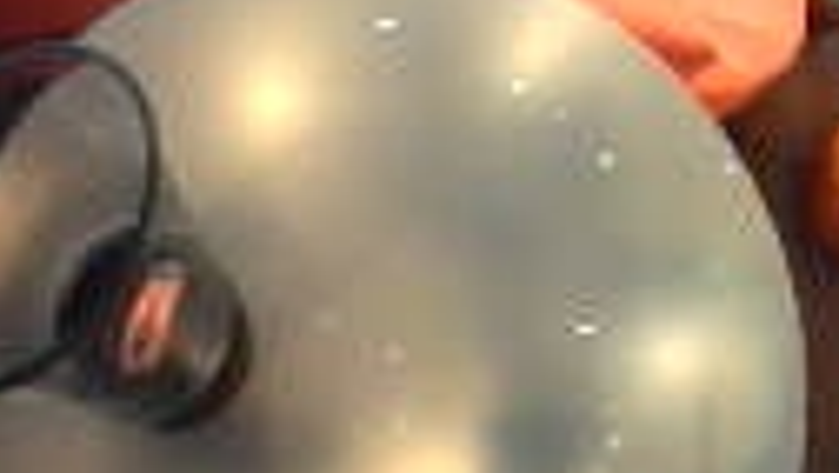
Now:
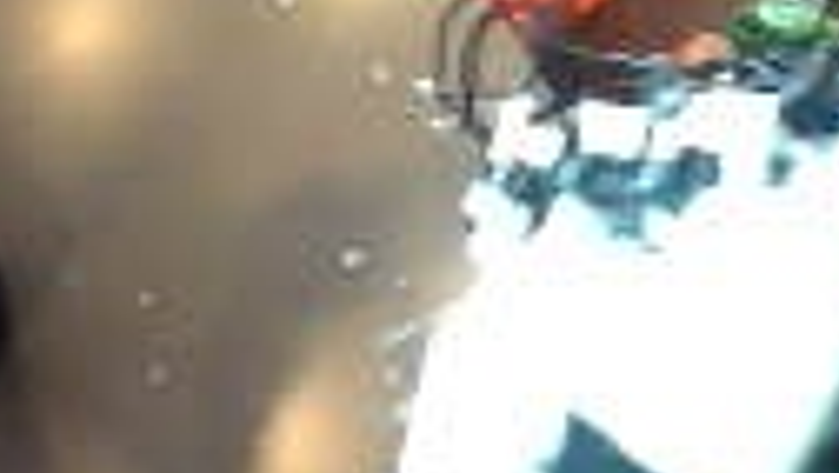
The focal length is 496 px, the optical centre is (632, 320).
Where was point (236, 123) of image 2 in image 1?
[478, 195]
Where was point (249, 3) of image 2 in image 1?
[483, 85]
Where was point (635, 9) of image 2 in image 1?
[801, 91]
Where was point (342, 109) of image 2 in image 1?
[573, 189]
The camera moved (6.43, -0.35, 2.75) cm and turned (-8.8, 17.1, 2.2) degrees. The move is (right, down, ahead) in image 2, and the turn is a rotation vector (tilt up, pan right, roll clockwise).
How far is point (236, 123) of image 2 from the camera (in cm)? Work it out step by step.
Same point in image 1: (478, 195)
Lens distortion: too large to triangulate
Estimated depth ≈ 33.2 cm
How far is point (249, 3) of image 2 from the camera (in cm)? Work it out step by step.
Same point in image 1: (483, 85)
Lens distortion: too large to triangulate
Estimated depth ≈ 33.5 cm
